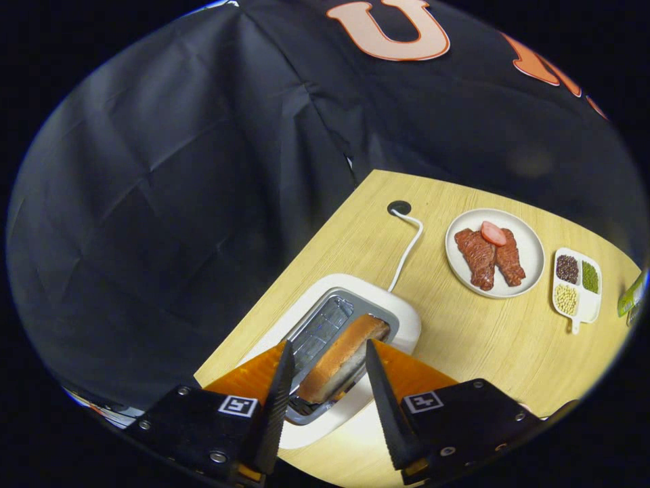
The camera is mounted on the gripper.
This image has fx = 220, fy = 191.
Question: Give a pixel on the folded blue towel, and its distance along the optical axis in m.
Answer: There isn't a folded blue towel in this view.

